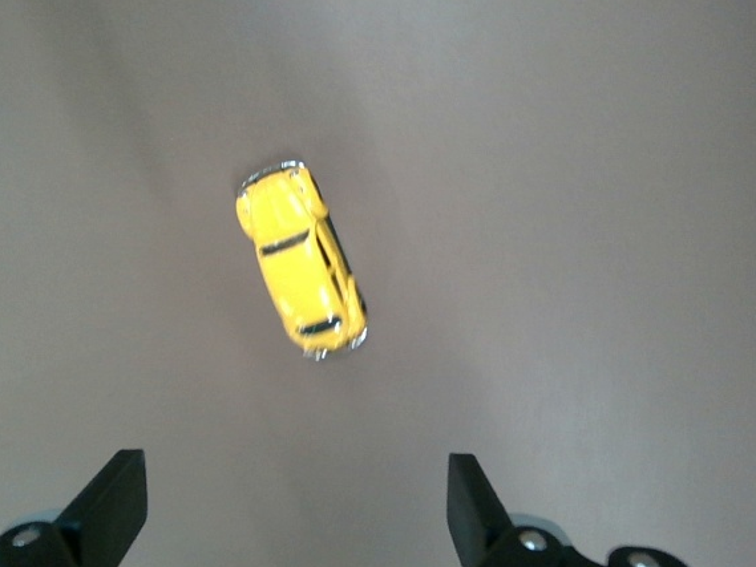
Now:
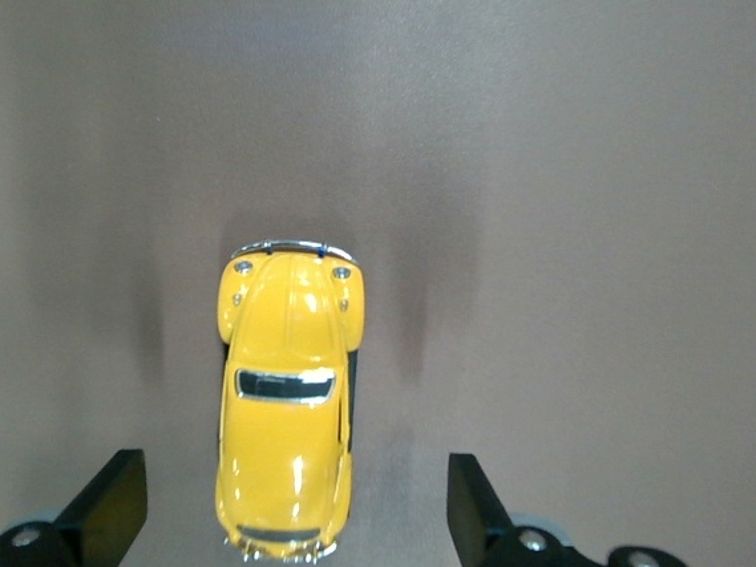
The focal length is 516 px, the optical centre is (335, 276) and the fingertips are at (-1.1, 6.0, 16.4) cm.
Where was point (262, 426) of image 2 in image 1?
[283, 268]
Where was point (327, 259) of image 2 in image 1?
[285, 171]
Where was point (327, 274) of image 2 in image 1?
[287, 178]
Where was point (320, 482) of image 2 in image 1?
[331, 290]
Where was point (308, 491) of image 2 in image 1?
[328, 298]
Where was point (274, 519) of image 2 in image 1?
[316, 316]
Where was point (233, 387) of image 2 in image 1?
[261, 256]
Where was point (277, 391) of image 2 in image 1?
[282, 247]
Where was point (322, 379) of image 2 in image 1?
[303, 231]
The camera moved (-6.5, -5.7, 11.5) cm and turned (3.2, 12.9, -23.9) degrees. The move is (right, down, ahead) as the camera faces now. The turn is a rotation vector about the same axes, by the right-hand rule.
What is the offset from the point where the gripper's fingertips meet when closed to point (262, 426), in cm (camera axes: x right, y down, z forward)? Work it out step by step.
Same point in image 1: (283, 268)
Lens distortion: small
Without the rotation = (283, 268) rotated by (-3.2, -12.9, 23.9) degrees = (167, 250)
Parallax in y = 250 - 426 = -176 px
Pixels from centre = 250 - 276 = -26 px
Depth = (focal length · move down - pixels from centre · move ahead) / parallax = (516 · (-5.7) - (-26) · 11.5) / (-176) = (-2941.2 - (-299)) / (-176) = -2642.2 / (-176) = 15.0 cm
Right of the camera = (x - centre x) · depth / focal length = (262 - 335) · 15.0 / 516 = -2.1 cm
Down from the camera = (y - centre y) · depth / focal length = (426 - 276) · 15.0 / 516 = 4.4 cm
Offset = (right, down, depth) - fingertips = (-2.1, 4.4, 15.0) - (-1.1, 6.0, 16.4) = (-1.0, -1.6, -1.4) cm
Would closing now pinch that exact spot? maybe
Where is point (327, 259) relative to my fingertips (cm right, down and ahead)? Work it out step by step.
Same point in image 1: (285, 171)
Lens distortion: small
Without the rotation = (285, 171) rotated by (-3.2, -12.9, 23.9) degrees = (211, 161)
Parallax in x = 211 - 327 = -116 px
Pixels from centre = 211 - 335 = -124 px
Depth = (focal length · move right - pixels from centre · move ahead) / parallax = (516 · (-6.5) - (-124) · 11.5) / (-116) = (-3354 - (-1426)) / (-116) = -1928 / (-116) = 16.6 cm
Right of the camera = (x - centre x) · depth / focal length = (327 - 335) · 16.6 / 516 = -0.3 cm
Down from the camera = (y - centre y) · depth / focal length = (259 - 276) · 16.6 / 516 = -0.5 cm
Offset = (right, down, depth) - fingertips = (-0.3, -0.5, 16.6) - (-1.1, 6.0, 16.4) = (0.8, -6.5, 0.2) cm
Would closing now pinch that exact spot? no
